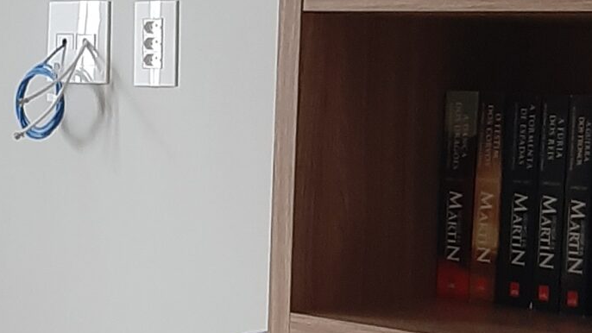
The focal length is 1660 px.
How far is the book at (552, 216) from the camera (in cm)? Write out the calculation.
Endpoints: (556, 97), (544, 310)
Physical span ≈ 23.3 cm
Span in the image = √((556 - 544)² + (310 - 97)²) = 213 px
Depth = focal length × physical span / span in the image = 1660 × 23.3 / 213 = 181.6 cm
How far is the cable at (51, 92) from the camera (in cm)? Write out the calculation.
Endpoints: (66, 36), (25, 139)
Physical span ≈ 16.8 cm
Span in the image = √((66 - 25)² + (139 - 36)²) = 111 px
Depth = focal length × physical span / span in the image = 1660 × 16.8 / 111 = 251.2 cm
